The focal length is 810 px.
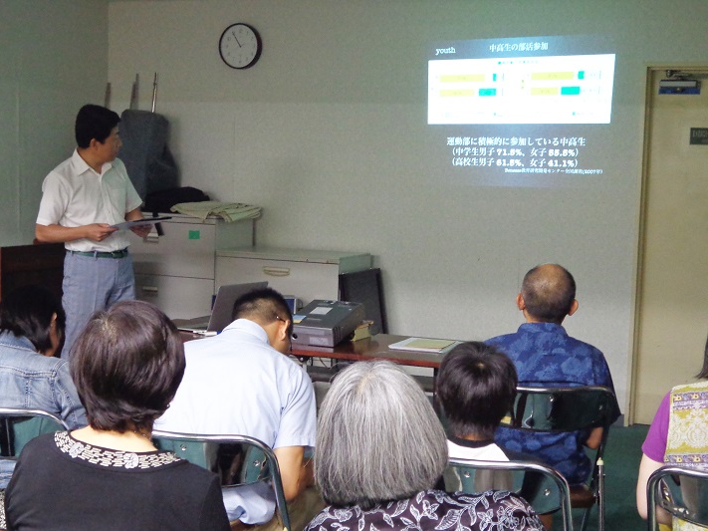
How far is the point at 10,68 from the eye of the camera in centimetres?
525

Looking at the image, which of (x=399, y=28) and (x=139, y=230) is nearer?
(x=139, y=230)

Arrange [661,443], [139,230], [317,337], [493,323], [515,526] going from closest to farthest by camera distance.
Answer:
[515,526] → [661,443] → [317,337] → [139,230] → [493,323]

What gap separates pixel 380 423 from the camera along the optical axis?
133 cm

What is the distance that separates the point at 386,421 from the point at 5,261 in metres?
3.71

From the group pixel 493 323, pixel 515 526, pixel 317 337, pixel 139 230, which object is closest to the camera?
pixel 515 526

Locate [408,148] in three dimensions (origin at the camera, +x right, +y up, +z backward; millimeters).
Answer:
(359, 764, -5331)

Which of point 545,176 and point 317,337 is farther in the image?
point 545,176

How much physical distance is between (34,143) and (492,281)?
3174 millimetres

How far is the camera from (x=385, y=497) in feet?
4.35

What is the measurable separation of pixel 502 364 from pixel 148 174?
4.26m

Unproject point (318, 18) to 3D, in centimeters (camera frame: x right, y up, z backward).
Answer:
(-24, 167, -551)

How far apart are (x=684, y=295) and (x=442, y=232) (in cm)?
152

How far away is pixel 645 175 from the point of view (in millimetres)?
4824

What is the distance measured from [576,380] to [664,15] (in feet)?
9.74

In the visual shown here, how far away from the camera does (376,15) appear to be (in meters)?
5.35

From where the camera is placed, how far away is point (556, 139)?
4.96m

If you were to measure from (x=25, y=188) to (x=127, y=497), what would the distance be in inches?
181

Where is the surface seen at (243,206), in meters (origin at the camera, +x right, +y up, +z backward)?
(-0.76, 0.41, -5.64)

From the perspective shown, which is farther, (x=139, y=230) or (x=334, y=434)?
(x=139, y=230)

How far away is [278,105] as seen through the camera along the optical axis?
18.5 feet

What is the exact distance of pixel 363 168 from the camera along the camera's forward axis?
5.46 meters

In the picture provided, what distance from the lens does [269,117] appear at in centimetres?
569
